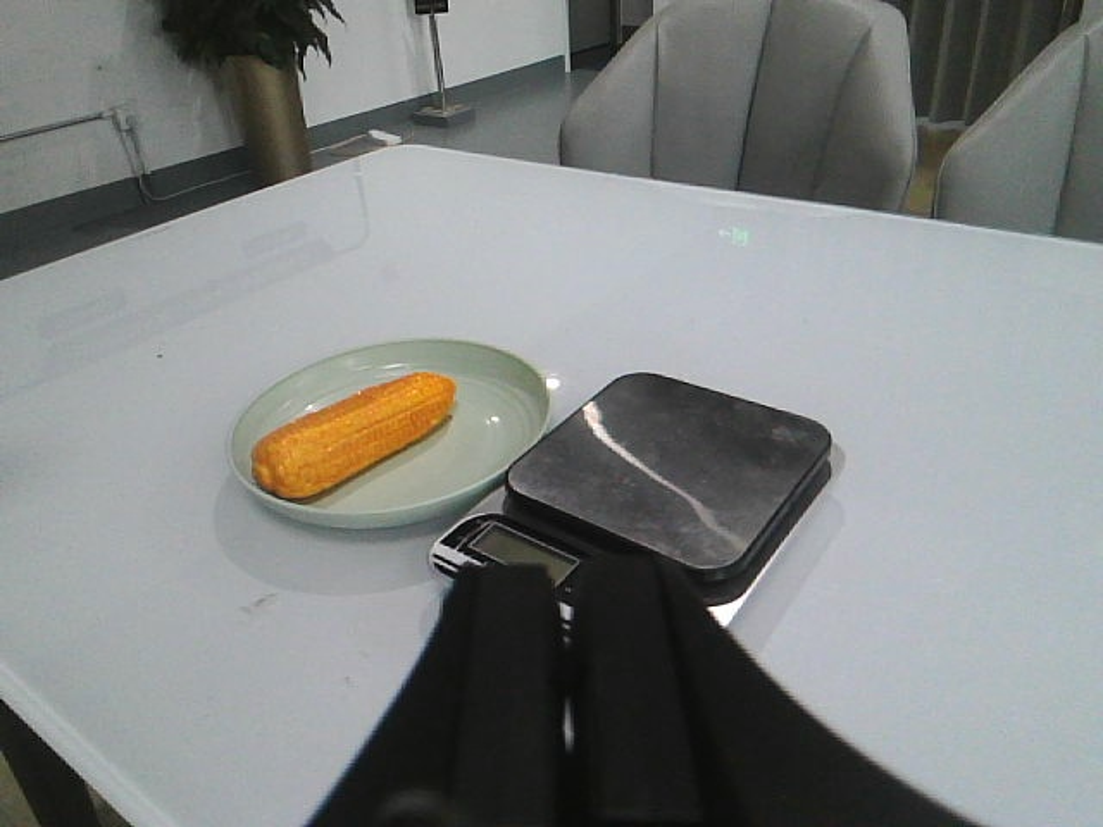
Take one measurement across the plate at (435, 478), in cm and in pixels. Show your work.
True size ≈ 19.2 cm
Edges: (235, 473), (549, 395)
Apparent size = sqrt((549 - 235)^2 + (473 - 395)^2) = 324 px
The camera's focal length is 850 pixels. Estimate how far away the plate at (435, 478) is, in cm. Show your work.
Depth = focal length * true size / apparent size = 850 * 19.2 / 324 = 50.4 cm
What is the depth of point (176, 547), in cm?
47.4
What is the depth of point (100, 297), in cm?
78.9
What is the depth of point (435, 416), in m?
0.53
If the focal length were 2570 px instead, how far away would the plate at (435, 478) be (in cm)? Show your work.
Depth = focal length * true size / apparent size = 2570 * 19.2 / 324 = 152.3 cm
